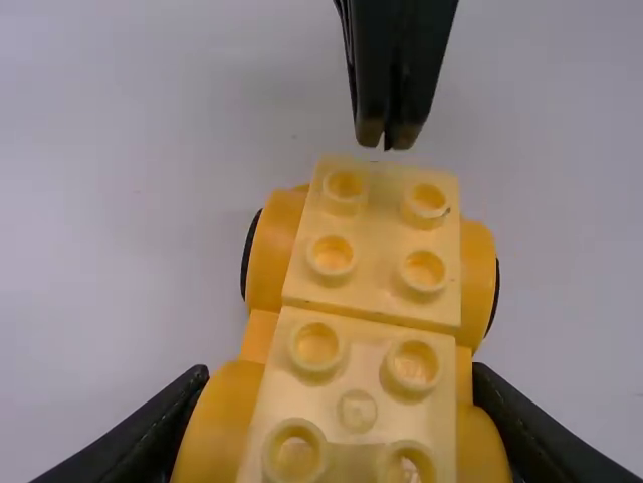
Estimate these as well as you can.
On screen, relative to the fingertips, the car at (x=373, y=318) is higher.
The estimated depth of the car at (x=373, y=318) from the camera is 0.070 metres.
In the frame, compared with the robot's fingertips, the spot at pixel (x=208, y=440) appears lower.
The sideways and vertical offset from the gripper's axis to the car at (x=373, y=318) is 0.007 metres right and 0.030 metres up.
